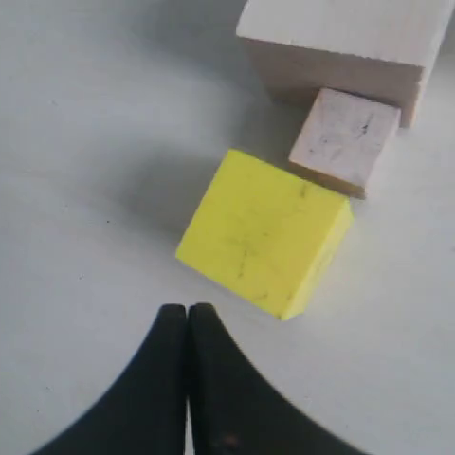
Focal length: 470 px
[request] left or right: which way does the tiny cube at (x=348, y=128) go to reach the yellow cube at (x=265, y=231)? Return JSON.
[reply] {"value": "left"}
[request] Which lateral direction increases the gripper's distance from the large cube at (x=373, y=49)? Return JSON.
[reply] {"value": "left"}
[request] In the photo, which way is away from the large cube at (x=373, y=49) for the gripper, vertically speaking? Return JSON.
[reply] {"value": "down"}
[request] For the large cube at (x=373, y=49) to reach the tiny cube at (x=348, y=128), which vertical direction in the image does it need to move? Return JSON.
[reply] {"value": "down"}
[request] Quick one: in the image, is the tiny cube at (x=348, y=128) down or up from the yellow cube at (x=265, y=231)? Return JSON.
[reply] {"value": "up"}
